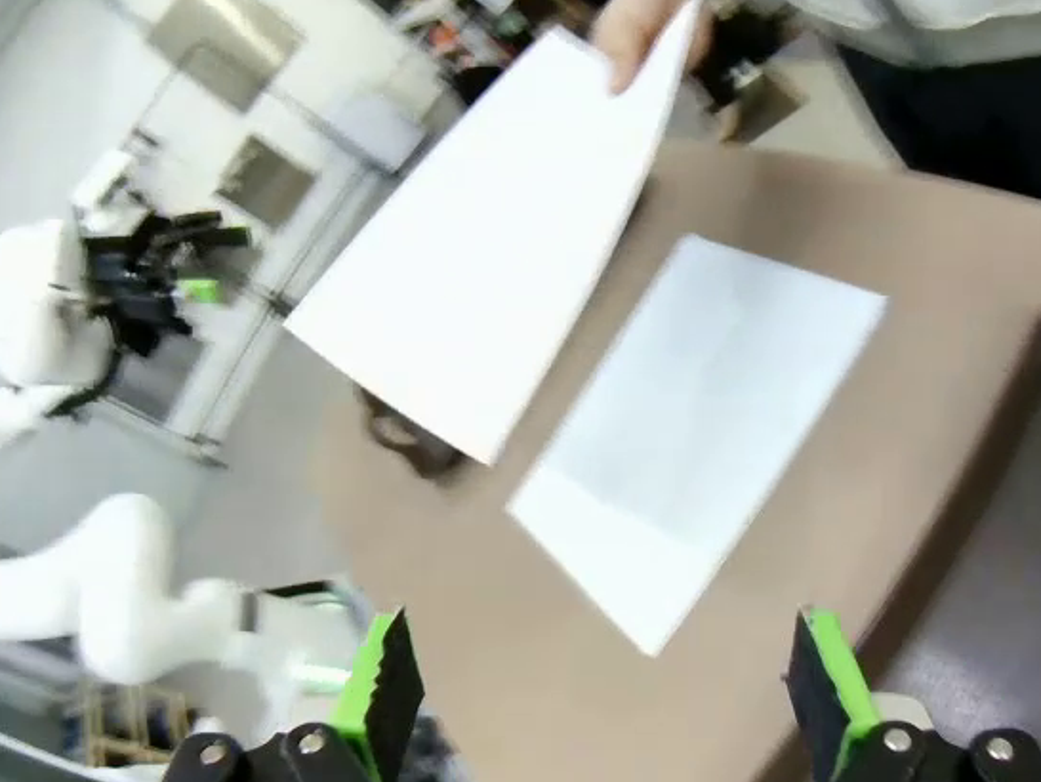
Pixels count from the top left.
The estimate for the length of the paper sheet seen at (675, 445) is 296 mm.
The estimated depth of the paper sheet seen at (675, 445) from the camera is 516 mm.
